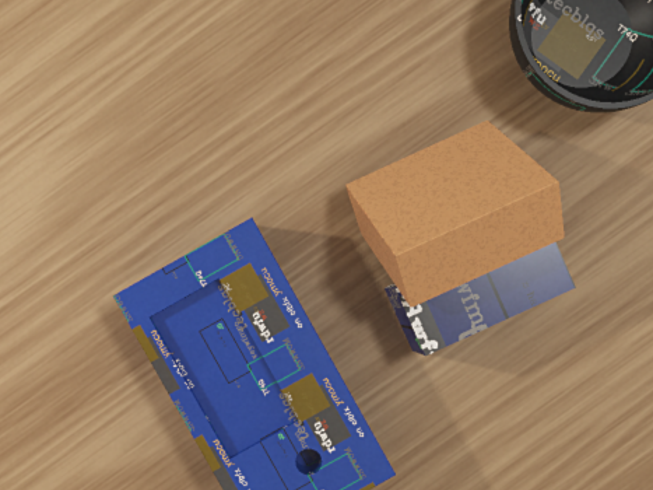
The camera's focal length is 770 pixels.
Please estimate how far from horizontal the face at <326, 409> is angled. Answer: Roughly 0 degrees.
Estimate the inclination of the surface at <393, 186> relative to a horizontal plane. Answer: Roughly 51 degrees.
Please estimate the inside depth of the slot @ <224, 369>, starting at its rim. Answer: Roughly 0.6 centimeters.
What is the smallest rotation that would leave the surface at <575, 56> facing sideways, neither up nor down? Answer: Roughly 90 degrees.
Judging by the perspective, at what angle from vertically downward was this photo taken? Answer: Roughly 5 degrees.
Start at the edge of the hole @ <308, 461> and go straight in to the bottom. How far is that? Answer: Roughly 2.2 centimeters.
